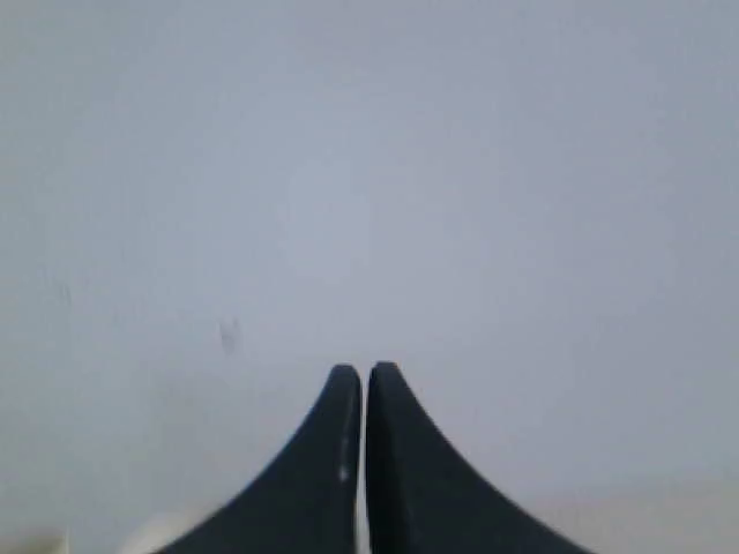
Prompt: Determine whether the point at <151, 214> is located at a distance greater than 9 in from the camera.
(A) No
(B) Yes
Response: B

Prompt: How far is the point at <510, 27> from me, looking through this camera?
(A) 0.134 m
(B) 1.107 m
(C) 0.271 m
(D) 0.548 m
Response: D

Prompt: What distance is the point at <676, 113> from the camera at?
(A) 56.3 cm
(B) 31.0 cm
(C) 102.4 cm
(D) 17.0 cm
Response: A

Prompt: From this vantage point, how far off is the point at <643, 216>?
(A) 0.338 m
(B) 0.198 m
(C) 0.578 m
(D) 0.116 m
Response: C

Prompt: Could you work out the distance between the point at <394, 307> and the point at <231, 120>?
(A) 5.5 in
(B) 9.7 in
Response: B

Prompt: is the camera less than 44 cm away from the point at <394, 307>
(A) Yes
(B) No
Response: B

